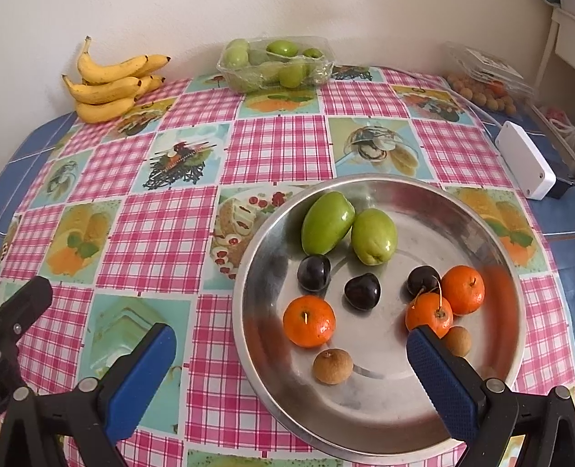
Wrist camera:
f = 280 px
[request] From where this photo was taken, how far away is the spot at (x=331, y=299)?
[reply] 21.8cm.
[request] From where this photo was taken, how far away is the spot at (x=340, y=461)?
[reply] 14.4cm.
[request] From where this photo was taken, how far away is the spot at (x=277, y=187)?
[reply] 28.9cm.
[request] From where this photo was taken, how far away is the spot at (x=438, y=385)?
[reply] 7.3cm.
